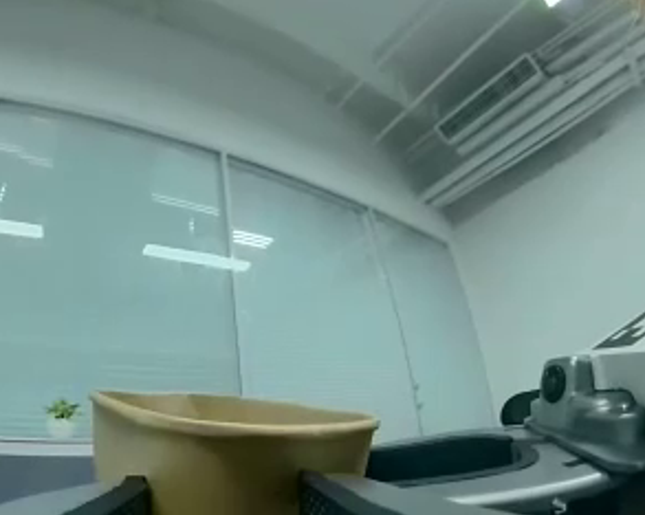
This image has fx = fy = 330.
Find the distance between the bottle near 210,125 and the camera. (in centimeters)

Not in view.

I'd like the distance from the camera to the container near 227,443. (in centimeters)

7.8 cm.

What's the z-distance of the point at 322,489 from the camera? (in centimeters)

8.1 cm.

